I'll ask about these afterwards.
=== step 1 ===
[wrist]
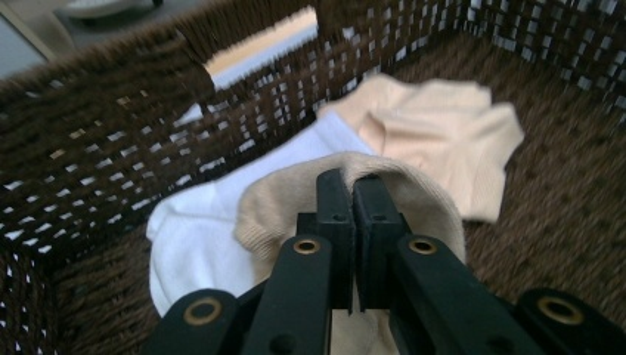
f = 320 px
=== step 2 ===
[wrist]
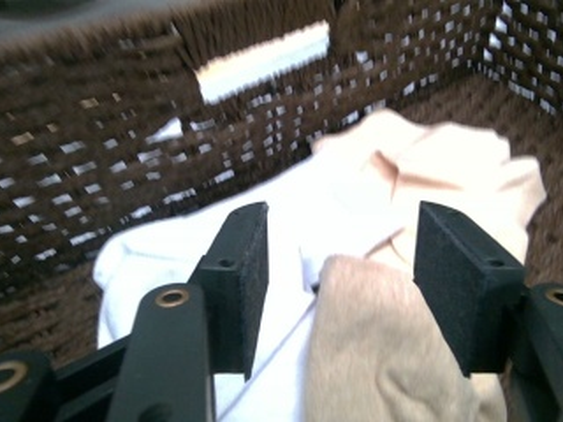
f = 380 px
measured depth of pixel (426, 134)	244 millimetres
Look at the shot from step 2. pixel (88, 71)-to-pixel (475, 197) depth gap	54 millimetres
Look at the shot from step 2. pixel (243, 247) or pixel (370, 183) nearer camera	pixel (243, 247)
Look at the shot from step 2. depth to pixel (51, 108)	153 millimetres
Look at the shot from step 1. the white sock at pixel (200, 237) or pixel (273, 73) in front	the white sock at pixel (200, 237)
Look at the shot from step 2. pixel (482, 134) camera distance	235 millimetres
